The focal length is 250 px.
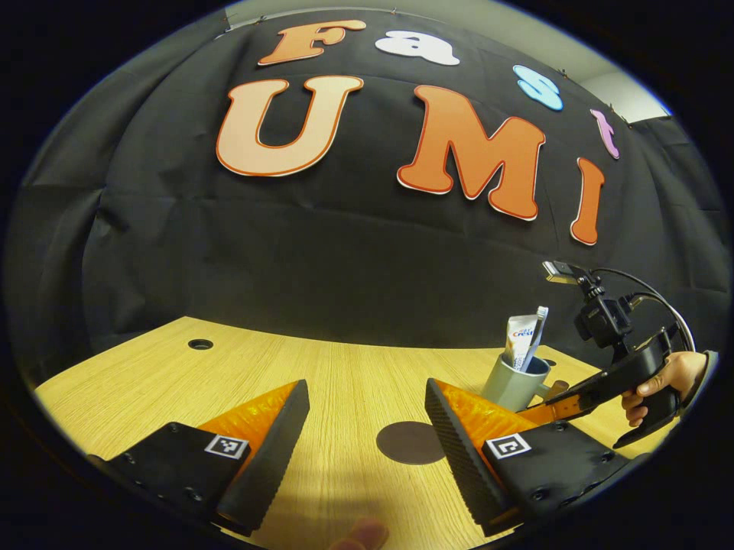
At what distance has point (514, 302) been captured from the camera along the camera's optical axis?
0.545m

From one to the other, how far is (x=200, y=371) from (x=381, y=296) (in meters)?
0.401

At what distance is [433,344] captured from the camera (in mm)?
566

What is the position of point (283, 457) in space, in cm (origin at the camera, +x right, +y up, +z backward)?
(-3.7, -9.1, -7.3)

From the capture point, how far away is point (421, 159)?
432 millimetres

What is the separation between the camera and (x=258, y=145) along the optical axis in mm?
391

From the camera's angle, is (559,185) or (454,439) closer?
(454,439)

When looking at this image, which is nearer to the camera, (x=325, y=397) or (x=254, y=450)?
(x=254, y=450)

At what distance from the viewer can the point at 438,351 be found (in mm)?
570

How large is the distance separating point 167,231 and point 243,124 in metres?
0.319

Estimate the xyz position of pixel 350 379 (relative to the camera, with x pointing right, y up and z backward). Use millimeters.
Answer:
(-30, -215, -406)

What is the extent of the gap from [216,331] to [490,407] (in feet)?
1.829

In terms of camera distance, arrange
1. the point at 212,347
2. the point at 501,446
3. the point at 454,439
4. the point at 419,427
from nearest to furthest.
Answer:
1. the point at 501,446
2. the point at 454,439
3. the point at 419,427
4. the point at 212,347

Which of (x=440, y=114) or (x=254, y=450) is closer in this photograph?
(x=254, y=450)

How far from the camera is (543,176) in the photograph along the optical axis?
0.462 m

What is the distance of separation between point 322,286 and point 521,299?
0.499m

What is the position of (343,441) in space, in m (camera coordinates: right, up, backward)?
(-0.030, -0.243, -0.246)

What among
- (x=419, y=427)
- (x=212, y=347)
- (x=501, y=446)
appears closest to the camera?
(x=501, y=446)

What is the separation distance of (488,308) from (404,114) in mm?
542

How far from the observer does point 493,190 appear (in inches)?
18.26

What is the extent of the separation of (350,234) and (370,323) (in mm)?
226

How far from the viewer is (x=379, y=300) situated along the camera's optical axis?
0.521 metres

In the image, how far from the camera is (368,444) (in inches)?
9.64
